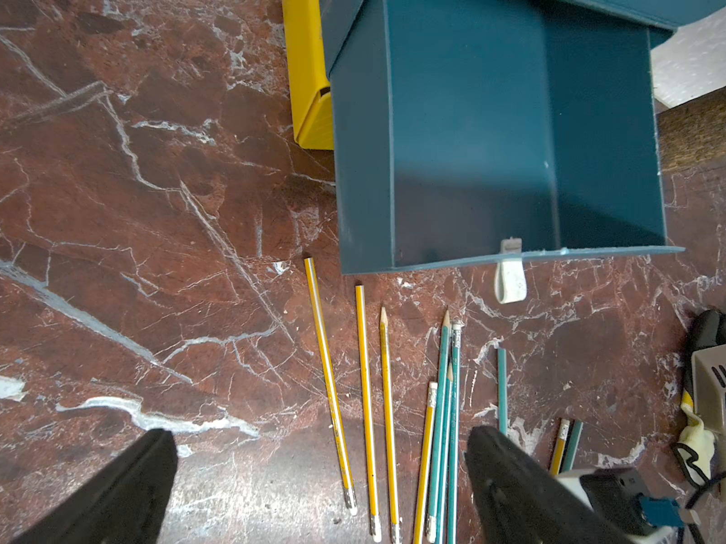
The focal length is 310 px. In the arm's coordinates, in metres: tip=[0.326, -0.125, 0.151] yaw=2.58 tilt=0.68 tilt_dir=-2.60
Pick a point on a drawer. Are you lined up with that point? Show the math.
Drawer: pixel (475, 141)
Where the gripper would land if it went straight down: (256, 366)
Error right in the image ≈ 0.133 m
Error up in the image ≈ 0.147 m
Image right, in the arm's axes = (cos(yaw), sin(yaw)) = (cos(2.58), sin(2.58)) = (-0.846, 0.533)
Image up, in the arm's axes = (-sin(yaw), cos(yaw)) = (-0.533, -0.846)
Move = error right * image right + error up * image up = 0.133 * (-0.846, 0.533) + 0.147 * (-0.533, -0.846) = (-0.191, -0.053) m
Target = tip + move = (0.326, -0.125) + (-0.191, -0.053) = (0.135, -0.178) m
Length of the move = sqrt((-0.191)^2 + (-0.053)^2) = 0.198 m
Lined up (within 0.02 m)? 0.198 >= 0.02, so no
